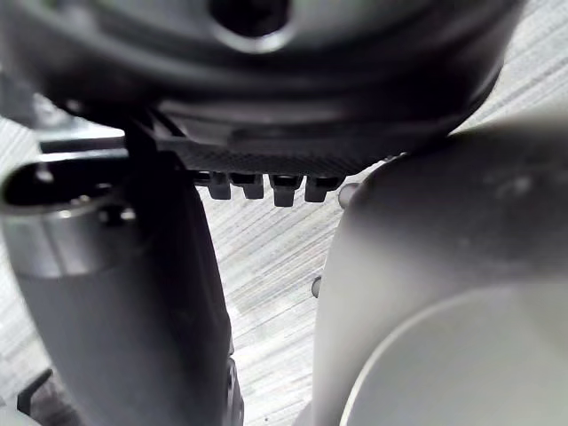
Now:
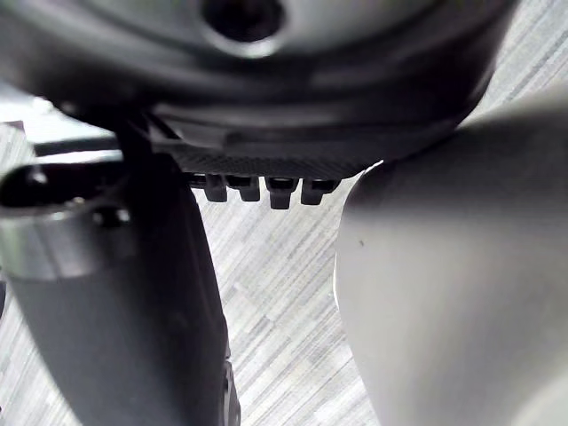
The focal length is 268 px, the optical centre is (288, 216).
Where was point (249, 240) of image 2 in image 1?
hidden
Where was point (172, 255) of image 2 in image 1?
on the gripper
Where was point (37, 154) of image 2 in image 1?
moved
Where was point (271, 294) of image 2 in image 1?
hidden
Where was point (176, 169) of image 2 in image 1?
on the gripper
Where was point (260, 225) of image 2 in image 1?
hidden
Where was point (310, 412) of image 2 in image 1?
hidden
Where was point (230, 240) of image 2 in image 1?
hidden
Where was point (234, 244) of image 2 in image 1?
hidden
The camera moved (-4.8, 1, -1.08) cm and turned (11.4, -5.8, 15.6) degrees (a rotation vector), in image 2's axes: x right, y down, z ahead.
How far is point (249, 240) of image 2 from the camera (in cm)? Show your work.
Match in image 1: hidden, so can't triangulate
Depth by eye ≈ 79.9 cm
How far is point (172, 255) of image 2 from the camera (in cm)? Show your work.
Match in image 1: it moves with the camera, so can't triangulate
Depth by eye ≈ 6.2 cm
